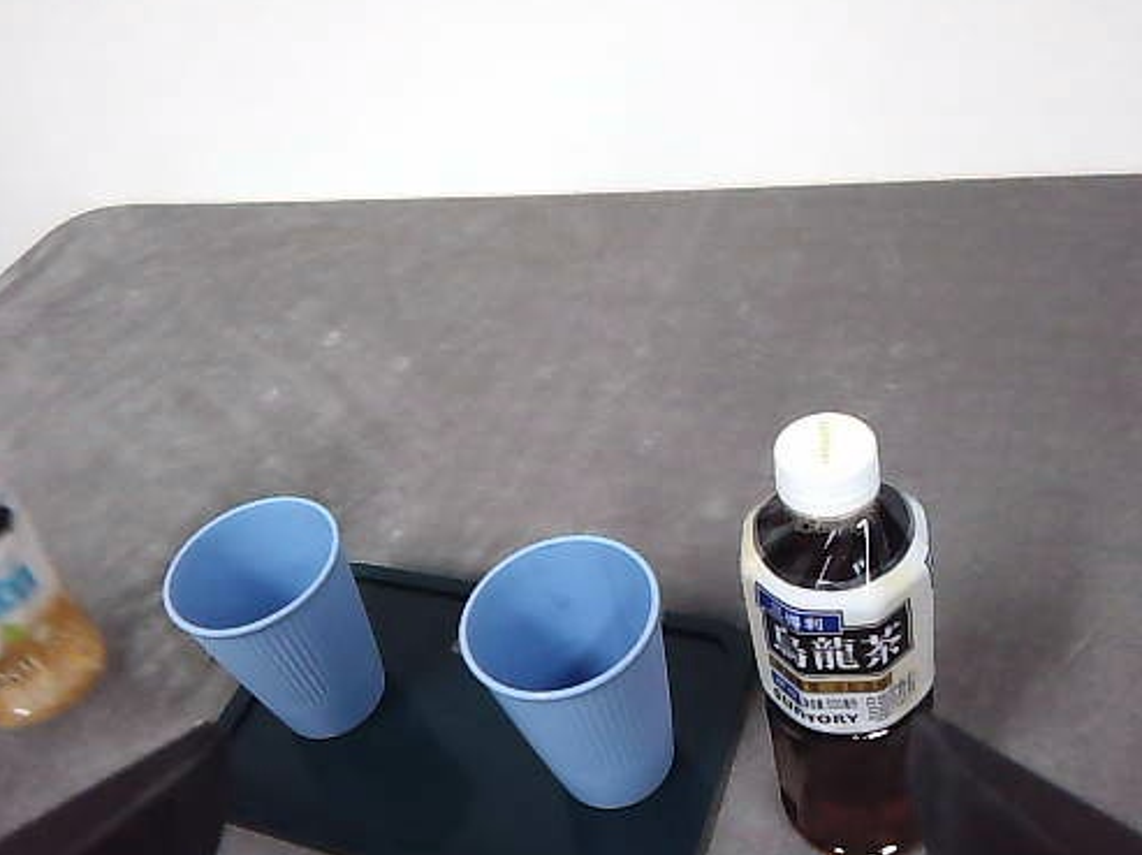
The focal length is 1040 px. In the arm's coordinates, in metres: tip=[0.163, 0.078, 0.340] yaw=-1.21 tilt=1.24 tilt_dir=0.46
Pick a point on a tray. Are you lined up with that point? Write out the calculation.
Tray: pixel (482, 842)
Spot straight below the gripper: below the image
Error right in the image ≈ -0.126 m
Error up in the image ≈ 0.182 m
Image right, in the arm's axes = (cos(yaw), sin(yaw)) = (cos(-1.21), sin(-1.21)) = (0.353, -0.936)
Image up, in the arm's axes = (-sin(yaw), cos(yaw)) = (0.936, 0.353)
Move = error right × image right + error up × image up = -0.126 × (0.353, -0.936) + 0.182 × (0.936, 0.353) = (0.126, 0.182) m
Goal = tip + move = (0.163, 0.078) + (0.126, 0.182) = (0.289, 0.260) m
Distance to move = √(0.126² + 0.182²) = 0.221 m
Lined up (within 0.02 m)? 0.221 ≥ 0.02, so no
